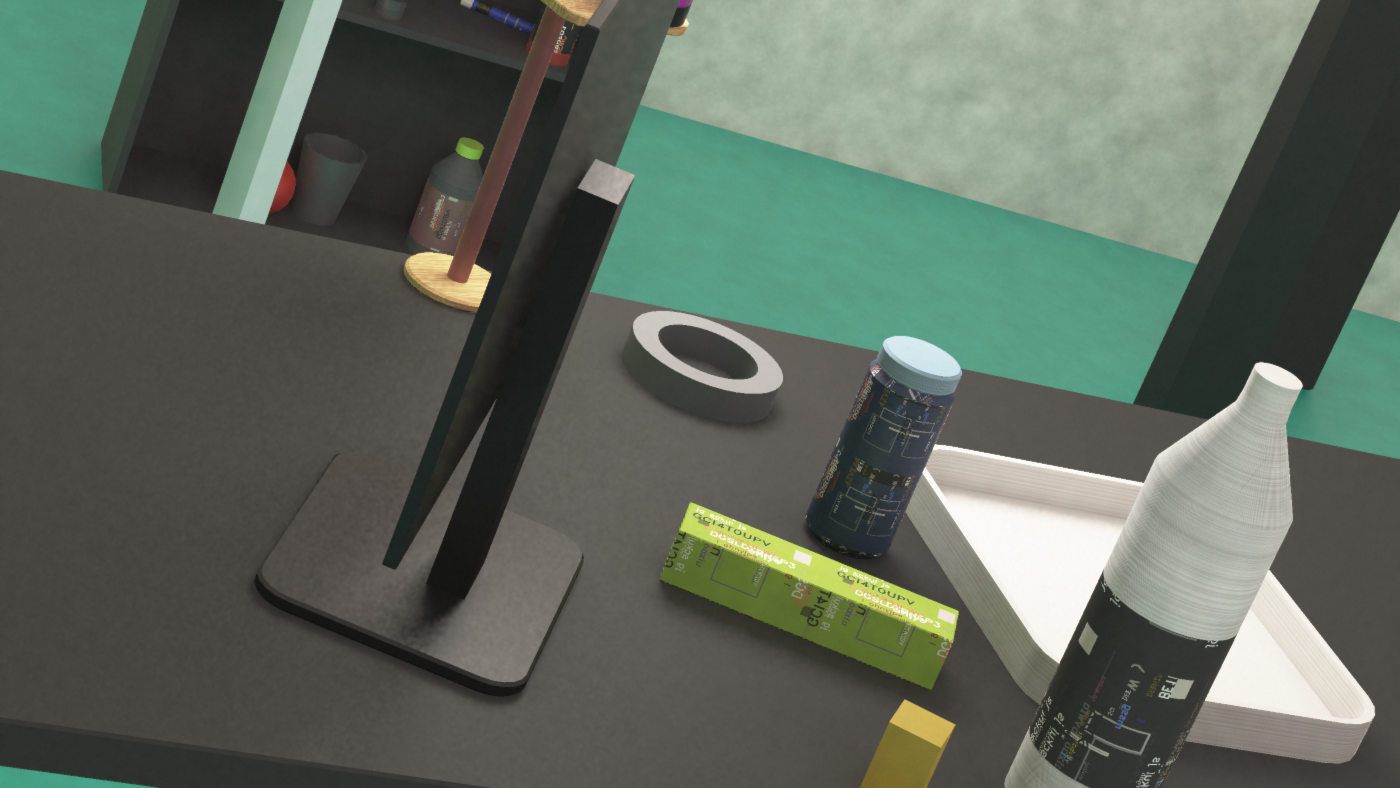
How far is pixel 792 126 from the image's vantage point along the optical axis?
5151mm

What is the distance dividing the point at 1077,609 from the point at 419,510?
0.72 meters

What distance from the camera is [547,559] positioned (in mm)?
2280

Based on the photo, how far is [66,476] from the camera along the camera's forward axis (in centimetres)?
217.4

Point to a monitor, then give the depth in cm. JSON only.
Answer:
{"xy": [484, 555], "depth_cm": 221.3}

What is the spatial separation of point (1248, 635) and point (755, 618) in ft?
1.40

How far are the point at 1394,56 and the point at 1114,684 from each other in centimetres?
210.8

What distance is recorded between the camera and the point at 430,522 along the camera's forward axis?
2.27 meters

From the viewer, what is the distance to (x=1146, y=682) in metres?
2.17

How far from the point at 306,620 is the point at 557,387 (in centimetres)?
45.0

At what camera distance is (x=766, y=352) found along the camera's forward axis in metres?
2.66

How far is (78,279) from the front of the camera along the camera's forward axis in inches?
95.02

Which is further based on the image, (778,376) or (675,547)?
(778,376)

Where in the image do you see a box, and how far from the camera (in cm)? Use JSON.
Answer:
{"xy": [810, 596], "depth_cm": 232.1}

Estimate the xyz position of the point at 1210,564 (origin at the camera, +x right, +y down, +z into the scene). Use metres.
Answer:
(0.297, 0.099, 2.141)

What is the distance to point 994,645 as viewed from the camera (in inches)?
95.27

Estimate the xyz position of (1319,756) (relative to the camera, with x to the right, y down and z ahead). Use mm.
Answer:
(411, 240, 2443)

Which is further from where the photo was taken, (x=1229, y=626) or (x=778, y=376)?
(x=778, y=376)

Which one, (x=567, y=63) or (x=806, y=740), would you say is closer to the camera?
(x=806, y=740)
